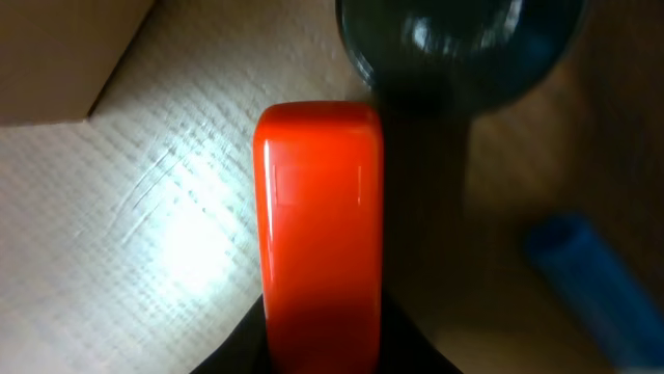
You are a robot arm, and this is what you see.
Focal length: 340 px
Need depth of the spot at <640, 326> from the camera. 3.1 in
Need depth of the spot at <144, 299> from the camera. 4.3 in
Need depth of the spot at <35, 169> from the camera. 4.0 in
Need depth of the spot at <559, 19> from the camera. 2.4 in
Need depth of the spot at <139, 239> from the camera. 4.1 in
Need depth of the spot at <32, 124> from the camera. 3.2 in
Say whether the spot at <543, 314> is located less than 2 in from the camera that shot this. no
